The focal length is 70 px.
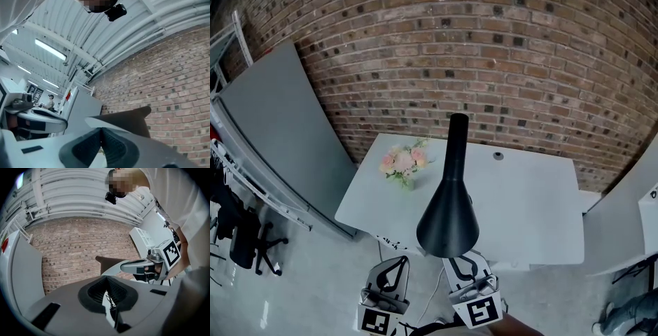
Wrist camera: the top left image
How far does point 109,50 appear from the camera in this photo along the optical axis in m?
1.378

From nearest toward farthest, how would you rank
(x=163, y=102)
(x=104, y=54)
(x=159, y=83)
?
(x=163, y=102)
(x=159, y=83)
(x=104, y=54)

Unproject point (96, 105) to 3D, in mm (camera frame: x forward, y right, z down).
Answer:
(1043, -144, 351)

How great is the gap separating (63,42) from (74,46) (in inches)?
13.74

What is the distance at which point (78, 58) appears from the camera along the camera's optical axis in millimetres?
2238

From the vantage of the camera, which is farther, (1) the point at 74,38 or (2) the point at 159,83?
(1) the point at 74,38

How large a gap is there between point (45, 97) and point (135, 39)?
22.185ft

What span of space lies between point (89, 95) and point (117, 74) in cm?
74.9

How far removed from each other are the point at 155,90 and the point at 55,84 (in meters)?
4.898

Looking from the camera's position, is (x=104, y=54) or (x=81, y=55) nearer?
(x=104, y=54)

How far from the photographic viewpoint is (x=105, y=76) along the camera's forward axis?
1.819 meters

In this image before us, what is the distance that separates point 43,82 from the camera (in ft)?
13.051

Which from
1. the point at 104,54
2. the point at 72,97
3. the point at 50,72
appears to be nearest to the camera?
the point at 72,97

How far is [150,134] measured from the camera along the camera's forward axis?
0.428 meters

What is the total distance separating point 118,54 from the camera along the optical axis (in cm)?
140.7

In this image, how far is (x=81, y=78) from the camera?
261.1cm

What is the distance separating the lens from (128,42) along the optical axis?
1.169 metres

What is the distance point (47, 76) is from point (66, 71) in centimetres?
209.6

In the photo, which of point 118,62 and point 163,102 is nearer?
point 163,102

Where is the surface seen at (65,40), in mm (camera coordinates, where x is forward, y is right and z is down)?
(1599, -1098, -1295)

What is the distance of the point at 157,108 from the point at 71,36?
7.829 feet

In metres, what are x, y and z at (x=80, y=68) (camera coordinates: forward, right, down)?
(2.361, -0.893, -0.596)

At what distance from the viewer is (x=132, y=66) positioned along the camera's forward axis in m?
1.147
